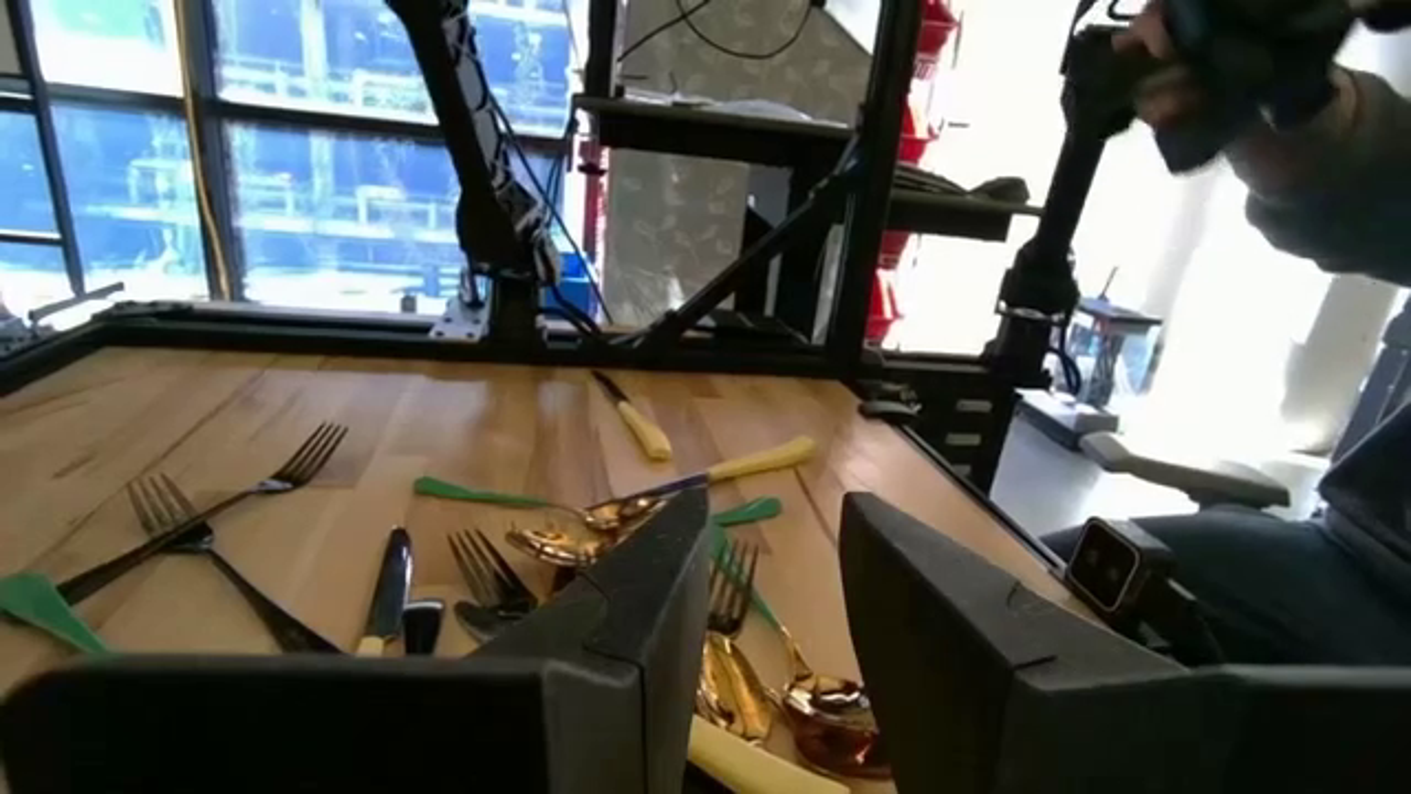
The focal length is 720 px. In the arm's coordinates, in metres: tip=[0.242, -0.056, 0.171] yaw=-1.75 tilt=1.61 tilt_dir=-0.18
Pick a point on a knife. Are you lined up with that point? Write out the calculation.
Knife: pixel (393, 574)
Spot straight below the gripper: below the image
Error right in the image ≈ -0.169 m
Error up in the image ≈ 0.243 m
Image right, in the arm's axes = (cos(yaw), sin(yaw)) = (cos(-1.75), sin(-1.75)) = (-0.178, -0.984)
Image up, in the arm's axes = (-sin(yaw), cos(yaw)) = (0.984, -0.178)
Move = error right × image right + error up × image up = -0.169 × (-0.178, -0.984) + 0.243 × (0.984, -0.178) = (0.269, 0.123) m
Goal = tip + move = (0.242, -0.056) + (0.269, 0.123) = (0.511, 0.067) m
Length of the move = √(0.269² + 0.123²) = 0.296 m
Lined up (within 0.02 m)? 0.296 ≥ 0.02, so no
